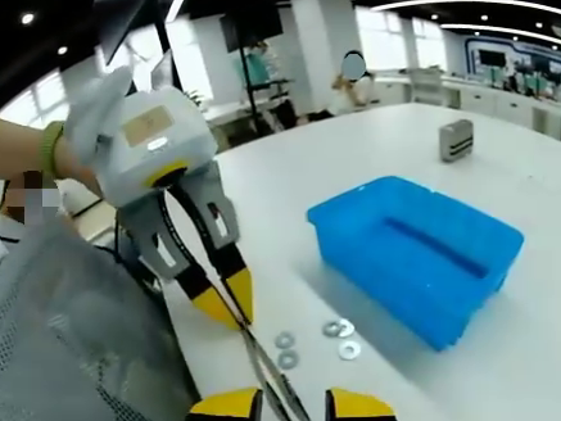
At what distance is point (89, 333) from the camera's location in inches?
6.07

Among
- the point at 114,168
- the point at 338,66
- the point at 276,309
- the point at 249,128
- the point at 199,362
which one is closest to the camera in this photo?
the point at 114,168

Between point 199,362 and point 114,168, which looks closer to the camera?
point 114,168

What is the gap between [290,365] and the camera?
0.170 metres

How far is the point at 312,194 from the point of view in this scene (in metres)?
0.401

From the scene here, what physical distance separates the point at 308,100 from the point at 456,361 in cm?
504.6

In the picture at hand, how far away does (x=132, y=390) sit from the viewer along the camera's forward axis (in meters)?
0.151

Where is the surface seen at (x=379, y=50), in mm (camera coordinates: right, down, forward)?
(1931, -3387, 4630)

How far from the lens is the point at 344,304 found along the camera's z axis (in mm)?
210

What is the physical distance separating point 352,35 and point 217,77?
7.307 ft

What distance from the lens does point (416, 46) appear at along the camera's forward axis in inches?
192.93

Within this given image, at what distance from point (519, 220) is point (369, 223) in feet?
0.698

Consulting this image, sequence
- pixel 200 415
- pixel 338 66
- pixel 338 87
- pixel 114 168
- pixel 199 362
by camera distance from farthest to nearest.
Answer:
pixel 338 66 > pixel 338 87 > pixel 199 362 > pixel 114 168 > pixel 200 415

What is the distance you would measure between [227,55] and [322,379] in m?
4.805

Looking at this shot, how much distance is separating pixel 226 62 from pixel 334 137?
4.215m

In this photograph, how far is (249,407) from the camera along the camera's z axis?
0.245 feet

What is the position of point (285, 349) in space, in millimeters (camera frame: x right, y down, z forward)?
(3, 103, 183)

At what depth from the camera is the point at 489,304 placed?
168mm

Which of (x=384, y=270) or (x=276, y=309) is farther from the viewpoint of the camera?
(x=276, y=309)

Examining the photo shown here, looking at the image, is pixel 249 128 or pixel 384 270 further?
pixel 249 128

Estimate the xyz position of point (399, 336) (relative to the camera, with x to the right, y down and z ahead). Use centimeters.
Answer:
(8.8, 9.0, 17.0)

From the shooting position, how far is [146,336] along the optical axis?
0.208 m

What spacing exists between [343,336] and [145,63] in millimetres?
4528
